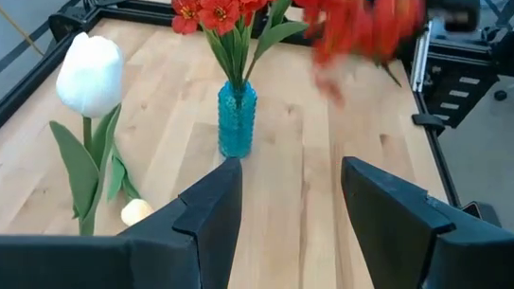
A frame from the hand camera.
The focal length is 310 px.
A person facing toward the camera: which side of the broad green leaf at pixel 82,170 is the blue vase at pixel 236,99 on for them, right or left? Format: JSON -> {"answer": "left"}
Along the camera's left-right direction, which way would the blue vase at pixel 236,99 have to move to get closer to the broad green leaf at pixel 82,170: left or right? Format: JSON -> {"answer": "left"}
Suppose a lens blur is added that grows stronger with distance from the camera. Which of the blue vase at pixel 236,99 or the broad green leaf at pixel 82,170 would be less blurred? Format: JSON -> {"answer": "the broad green leaf"}
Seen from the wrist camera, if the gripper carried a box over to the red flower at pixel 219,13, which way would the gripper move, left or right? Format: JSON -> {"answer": "left"}
